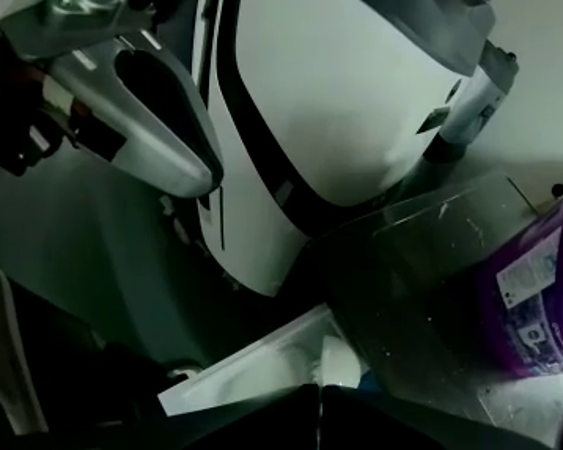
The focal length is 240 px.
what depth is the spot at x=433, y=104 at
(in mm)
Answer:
338mm
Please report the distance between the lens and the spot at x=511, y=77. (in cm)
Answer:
62.4cm
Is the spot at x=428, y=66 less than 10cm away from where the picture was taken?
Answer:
no
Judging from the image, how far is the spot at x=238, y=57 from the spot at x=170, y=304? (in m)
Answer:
0.848m
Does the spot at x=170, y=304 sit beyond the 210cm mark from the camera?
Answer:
no
